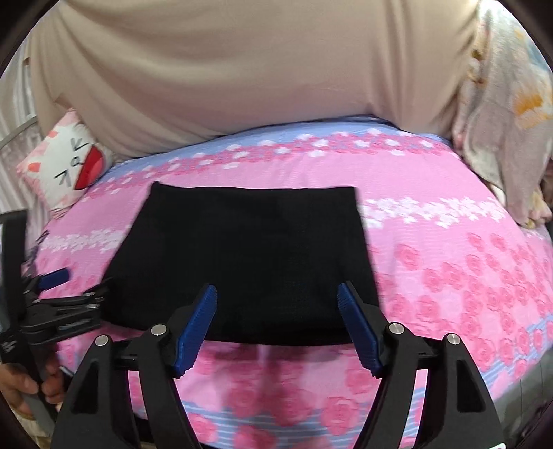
> If you measured from the camera, would point (178, 112) or the point at (249, 252) be closer? Tell me briefly.
It's the point at (249, 252).
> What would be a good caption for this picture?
Blue-tipped grippers reach toward a black cloth laid out on a pink floral bed.
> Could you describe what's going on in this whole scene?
A piece of black fabric, perhaps a garment, lies spread out on a bed with a pink floral cover. Black gripper arms with blue tips reach in from the bottom of the view, and a hand holds similar equipment at the left edge. Beige fabric hangs behind the bed, and a patterned pillow sits at the far left corner.
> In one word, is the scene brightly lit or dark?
Bright
> Is point (303, 191) at less than 10 cm from the camera?
no
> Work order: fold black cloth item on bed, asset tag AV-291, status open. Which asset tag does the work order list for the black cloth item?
The work order lists asset tag AV-291.
> Report the depth value at point (342, 234). In cm, please. No need to be exact. Tell me briefly.
20 cm.
